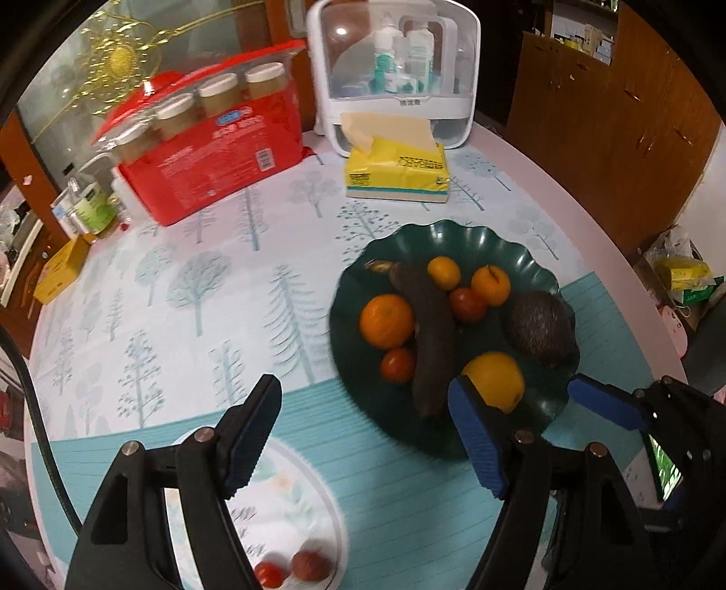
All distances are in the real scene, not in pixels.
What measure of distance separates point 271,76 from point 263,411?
1.312 feet

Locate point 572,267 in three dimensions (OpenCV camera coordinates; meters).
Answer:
(0.273, -0.052, 0.281)

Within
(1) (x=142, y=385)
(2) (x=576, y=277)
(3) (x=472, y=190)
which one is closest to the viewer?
(1) (x=142, y=385)

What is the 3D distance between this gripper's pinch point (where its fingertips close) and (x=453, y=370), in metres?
0.102

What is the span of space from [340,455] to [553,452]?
0.571 ft

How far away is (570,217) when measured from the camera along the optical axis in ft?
1.080

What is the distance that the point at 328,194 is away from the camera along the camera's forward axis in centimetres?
36.5

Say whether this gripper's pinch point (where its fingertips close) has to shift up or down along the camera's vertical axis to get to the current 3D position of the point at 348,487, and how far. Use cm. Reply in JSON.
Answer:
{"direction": "down", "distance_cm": 10.7}

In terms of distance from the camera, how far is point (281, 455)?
203 millimetres

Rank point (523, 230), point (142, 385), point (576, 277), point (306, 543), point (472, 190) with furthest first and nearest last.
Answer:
point (472, 190)
point (523, 230)
point (576, 277)
point (142, 385)
point (306, 543)

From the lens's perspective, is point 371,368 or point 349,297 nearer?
point 371,368

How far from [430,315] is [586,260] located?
0.881ft

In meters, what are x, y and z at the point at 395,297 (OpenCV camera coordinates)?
(0.029, -0.008, 0.229)

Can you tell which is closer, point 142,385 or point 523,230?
point 142,385

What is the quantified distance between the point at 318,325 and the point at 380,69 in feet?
1.395

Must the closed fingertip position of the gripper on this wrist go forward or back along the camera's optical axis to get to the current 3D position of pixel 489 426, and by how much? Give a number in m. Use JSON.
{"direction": "back", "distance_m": 0.053}

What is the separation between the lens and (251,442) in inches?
3.10

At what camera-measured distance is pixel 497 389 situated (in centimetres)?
17.4

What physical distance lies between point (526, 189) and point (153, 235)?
2.039 feet

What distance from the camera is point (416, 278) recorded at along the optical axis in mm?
241

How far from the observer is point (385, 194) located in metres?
0.342

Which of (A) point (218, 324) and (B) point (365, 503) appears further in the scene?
(A) point (218, 324)

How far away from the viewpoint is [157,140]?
0.248 m

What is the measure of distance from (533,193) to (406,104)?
0.240 m

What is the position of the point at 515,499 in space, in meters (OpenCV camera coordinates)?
(0.037, 0.046, 0.048)

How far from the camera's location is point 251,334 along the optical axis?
0.861 feet

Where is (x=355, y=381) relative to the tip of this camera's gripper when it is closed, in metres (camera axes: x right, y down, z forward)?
(-0.005, 0.023, 0.081)
